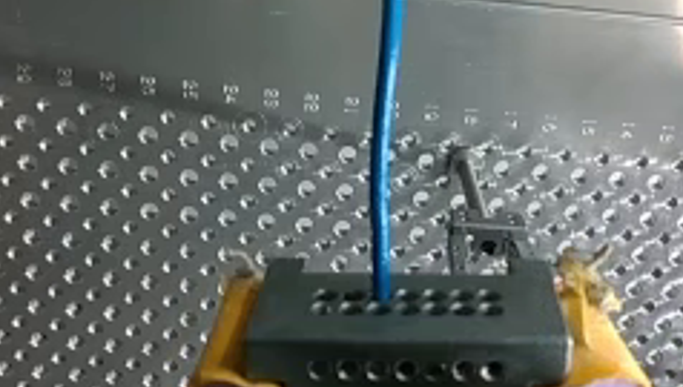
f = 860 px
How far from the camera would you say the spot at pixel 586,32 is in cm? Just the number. 44.3
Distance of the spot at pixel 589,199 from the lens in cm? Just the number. 46.7
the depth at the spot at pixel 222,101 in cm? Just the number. 46.0
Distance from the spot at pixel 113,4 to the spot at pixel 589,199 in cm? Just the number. 26.4
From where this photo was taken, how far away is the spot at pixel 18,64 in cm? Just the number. 44.4
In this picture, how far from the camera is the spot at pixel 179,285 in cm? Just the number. 49.9
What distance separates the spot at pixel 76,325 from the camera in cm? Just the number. 48.3
